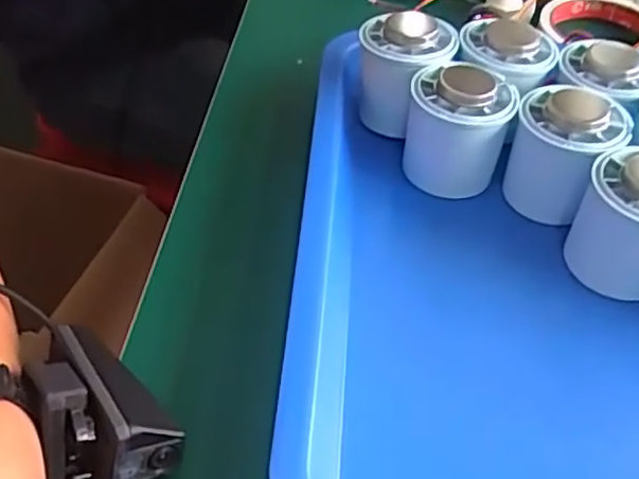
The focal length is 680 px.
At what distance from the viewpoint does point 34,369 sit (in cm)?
24.6

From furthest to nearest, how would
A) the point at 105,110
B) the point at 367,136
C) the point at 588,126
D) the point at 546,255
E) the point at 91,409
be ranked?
the point at 105,110, the point at 367,136, the point at 546,255, the point at 588,126, the point at 91,409

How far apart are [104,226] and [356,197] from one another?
481mm

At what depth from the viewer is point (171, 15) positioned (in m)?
0.768

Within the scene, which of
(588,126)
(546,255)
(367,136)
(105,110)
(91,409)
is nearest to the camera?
(91,409)

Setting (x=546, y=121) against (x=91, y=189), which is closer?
(x=546, y=121)

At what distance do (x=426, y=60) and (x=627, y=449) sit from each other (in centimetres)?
22.8

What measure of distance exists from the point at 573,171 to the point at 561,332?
9.4cm

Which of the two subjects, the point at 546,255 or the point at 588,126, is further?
the point at 546,255

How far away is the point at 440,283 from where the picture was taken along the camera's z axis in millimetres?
399

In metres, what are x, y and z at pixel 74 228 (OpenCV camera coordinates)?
(-0.287, -0.013, 0.810)

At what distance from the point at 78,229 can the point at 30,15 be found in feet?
0.785

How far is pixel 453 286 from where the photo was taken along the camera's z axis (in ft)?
1.301

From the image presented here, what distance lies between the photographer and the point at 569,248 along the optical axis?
34.0 centimetres

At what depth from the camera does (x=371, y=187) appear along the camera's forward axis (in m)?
0.406

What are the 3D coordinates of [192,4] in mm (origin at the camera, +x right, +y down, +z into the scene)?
(-135, -249, 739)

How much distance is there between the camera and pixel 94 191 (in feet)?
2.591

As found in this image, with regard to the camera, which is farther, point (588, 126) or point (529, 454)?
point (529, 454)

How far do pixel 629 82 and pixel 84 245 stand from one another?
64.2 cm

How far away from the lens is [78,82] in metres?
0.746

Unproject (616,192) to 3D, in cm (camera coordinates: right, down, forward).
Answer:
(13.3, -2.1, 30.2)

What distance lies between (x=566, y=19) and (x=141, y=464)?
0.440 meters

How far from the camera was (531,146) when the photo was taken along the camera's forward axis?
34.4 cm
